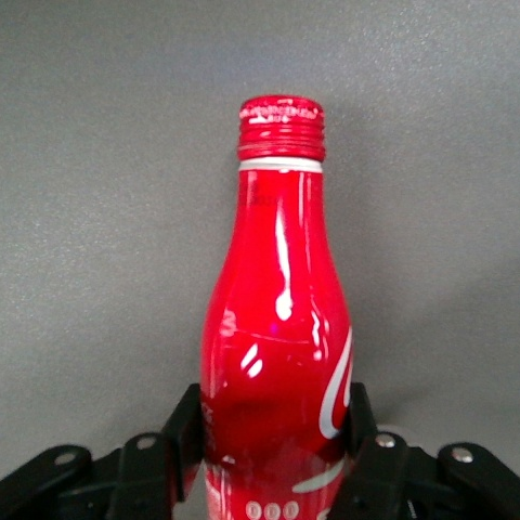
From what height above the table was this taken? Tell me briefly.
The camera is at 162 millimetres.
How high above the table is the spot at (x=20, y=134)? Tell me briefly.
Its height is 0 millimetres.
